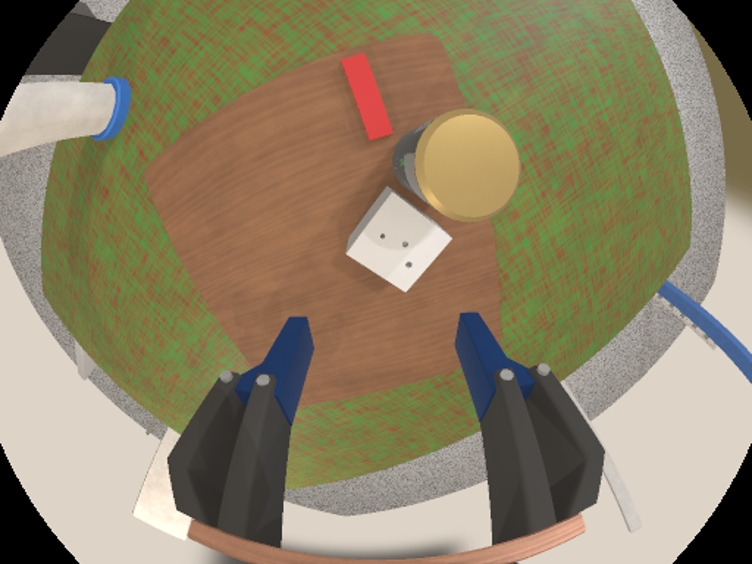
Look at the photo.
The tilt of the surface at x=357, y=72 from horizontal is 0°.
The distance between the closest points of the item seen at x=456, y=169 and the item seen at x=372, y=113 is 0.8 cm.
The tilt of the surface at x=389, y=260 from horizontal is 0°.
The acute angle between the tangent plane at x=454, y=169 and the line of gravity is 90°.
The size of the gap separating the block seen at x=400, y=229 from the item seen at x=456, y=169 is 0.9 cm.
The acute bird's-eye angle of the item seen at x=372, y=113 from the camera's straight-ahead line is 13°.
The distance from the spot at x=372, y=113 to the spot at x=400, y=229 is 11.3 cm.
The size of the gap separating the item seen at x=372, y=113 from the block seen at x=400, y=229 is 4.8 cm.
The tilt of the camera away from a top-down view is 28°.
